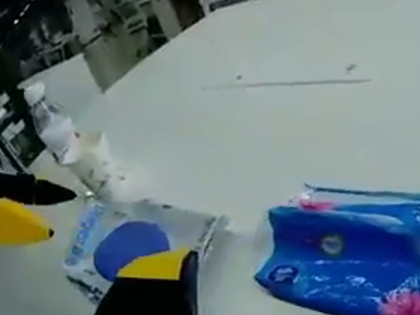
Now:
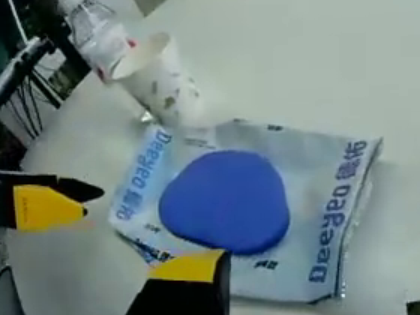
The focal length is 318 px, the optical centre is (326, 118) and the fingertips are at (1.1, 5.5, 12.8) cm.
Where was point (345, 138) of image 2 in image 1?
[206, 215]
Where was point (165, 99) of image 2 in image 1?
[100, 181]
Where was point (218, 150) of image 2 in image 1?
[133, 220]
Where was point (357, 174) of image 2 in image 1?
[206, 239]
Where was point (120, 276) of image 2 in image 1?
[69, 306]
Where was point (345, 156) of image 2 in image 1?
[204, 227]
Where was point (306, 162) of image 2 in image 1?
[183, 230]
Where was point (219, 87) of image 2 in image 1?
[141, 171]
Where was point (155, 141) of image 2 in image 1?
[93, 212]
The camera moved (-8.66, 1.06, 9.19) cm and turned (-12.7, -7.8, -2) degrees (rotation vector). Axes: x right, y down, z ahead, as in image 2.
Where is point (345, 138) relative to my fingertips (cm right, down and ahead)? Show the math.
In image 1: (206, 215)
Lens distortion: too large to triangulate
Estimated depth: about 20.4 cm
Right of the camera = (x - centre x) * depth / focal length = (345 - 326) * 20.4 / 318 = 1.2 cm
Down from the camera = (y - centre y) * depth / focal length = (138 - 118) * 20.4 / 318 = 1.3 cm
From the fingertips = (right, down, depth) - fingertips = (1.2, 1.3, 20.4) - (1.1, 5.5, 12.8) = (0.1, -4.2, 7.6) cm
Would the fingertips close on that exact spot? no
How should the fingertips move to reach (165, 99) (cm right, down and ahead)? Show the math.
In image 1: (100, 181)
Lens distortion: too large to triangulate
Estimated depth: about 26.1 cm
Right of the camera: about -14.5 cm
Down from the camera: about -1.7 cm
From the fingertips = (right, down, depth) - fingertips = (-14.5, -1.7, 26.1) - (1.1, 5.5, 12.8) = (-15.6, -7.2, 13.3) cm
Would the fingertips close on that exact spot? no
